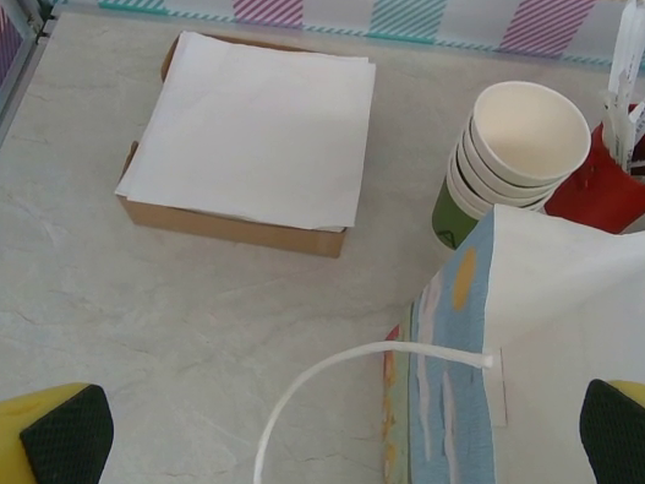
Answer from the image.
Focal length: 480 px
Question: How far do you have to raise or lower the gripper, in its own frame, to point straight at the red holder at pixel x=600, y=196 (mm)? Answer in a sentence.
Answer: You'd move 98 millimetres down.

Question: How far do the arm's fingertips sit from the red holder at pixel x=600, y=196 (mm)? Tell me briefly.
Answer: 430 millimetres from the fingertips.

